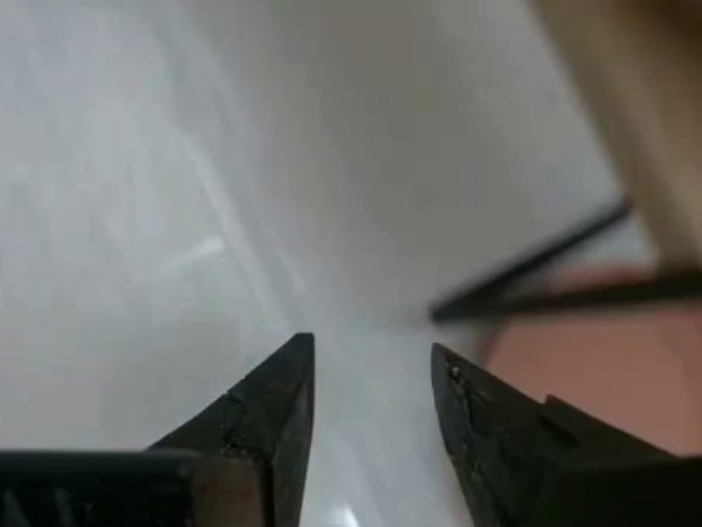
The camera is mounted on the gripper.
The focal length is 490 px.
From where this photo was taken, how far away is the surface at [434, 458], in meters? ~0.254 m
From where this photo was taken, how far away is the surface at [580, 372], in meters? ~0.276 m
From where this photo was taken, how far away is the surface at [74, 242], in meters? ~0.210 m
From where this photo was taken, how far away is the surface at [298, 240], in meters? ~0.244 m
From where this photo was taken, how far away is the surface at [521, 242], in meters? ~0.286 m
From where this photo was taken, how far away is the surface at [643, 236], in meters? ~0.317 m
